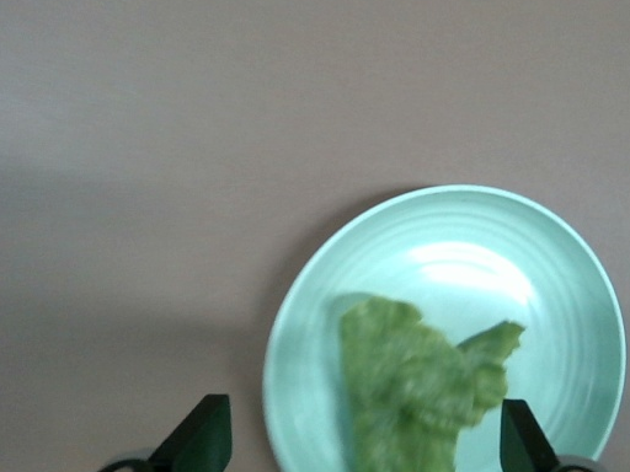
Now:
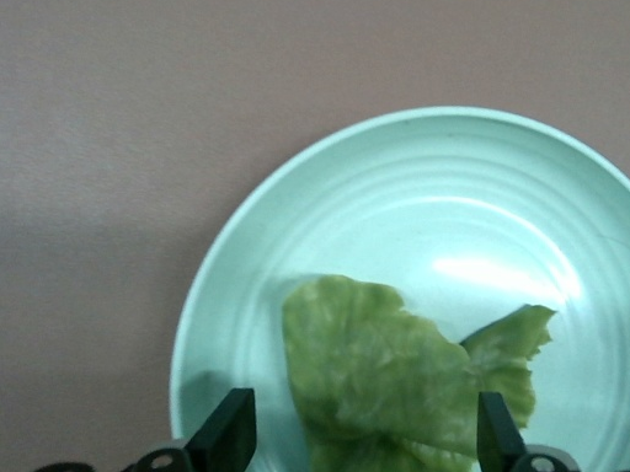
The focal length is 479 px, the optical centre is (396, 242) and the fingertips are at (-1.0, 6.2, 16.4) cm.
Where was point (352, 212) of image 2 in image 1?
[389, 249]
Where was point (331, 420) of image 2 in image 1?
[369, 395]
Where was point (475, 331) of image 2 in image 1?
[469, 337]
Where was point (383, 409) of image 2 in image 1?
[404, 389]
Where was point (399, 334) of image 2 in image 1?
[418, 340]
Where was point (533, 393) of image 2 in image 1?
[507, 383]
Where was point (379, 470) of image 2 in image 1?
[399, 430]
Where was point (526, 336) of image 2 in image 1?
[504, 343]
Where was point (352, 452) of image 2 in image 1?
[382, 417]
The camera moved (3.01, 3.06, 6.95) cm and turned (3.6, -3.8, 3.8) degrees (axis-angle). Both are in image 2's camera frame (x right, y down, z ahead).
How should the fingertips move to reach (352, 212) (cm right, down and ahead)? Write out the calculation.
Same point in image 1: (389, 249)
Lens distortion: small
Without the rotation = (389, 249) rotated by (-3.6, 3.8, -3.8) degrees = (422, 279)
Parallax in x = 422 − 352 = 70 px
Pixels from centre = 422 − 396 = 26 px
Depth = (focal length × move right − pixels from centre × move ahead) ÷ parallax = (479 × 3.01 − 26 × 6.95) ÷ 70 = (1441.79 − 180.7) ÷ 70 = 1261.09 ÷ 70 = 18.0 cm
Right of the camera = (x − centre x) × depth ÷ focal length = (352 − 396) × 18.0 ÷ 479 = -1.7 cm
Down from the camera = (y − centre y) × depth ÷ focal length = (212 − 242) × 18.0 ÷ 479 = -1.1 cm
Offset = (right, down, depth) − fingertips = (-1.7, -1.1, 18.0) − (-1.0, 6.2, 16.4) = (-0.7, -7.3, 1.6) cm
If I closed now, would that point be between the fingertips? no
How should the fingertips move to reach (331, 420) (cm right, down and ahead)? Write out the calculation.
Same point in image 1: (369, 395)
Lens distortion: small
Without the rotation = (369, 395) rotated by (-3.6, 3.8, -3.8) degrees = (412, 429)
Parallax in x = 412 − 331 = 81 px
Pixels from centre = 412 − 396 = 16 px
Depth = (focal length × move right − pixels from centre × move ahead) ÷ parallax = (479 × 3.01 − 16 × 6.95) ÷ 81 = (1441.79 − 111.2) ÷ 81 = 1330.59 ÷ 81 = 16.4 cm
Right of the camera = (x − centre x) × depth ÷ focal length = (331 − 396) × 16.4 ÷ 479 = -2.2 cm
Down from the camera = (y − centre y) × depth ÷ focal length = (420 − 242) × 16.4 ÷ 479 = 6.1 cm
Offset = (right, down, depth) − fingertips = (-2.2, 6.1, 16.4) − (-1.0, 6.2, 16.4) = (-1.2, -0.1, 0.0) cm
If I closed now, would that point be between the fingertips? yes
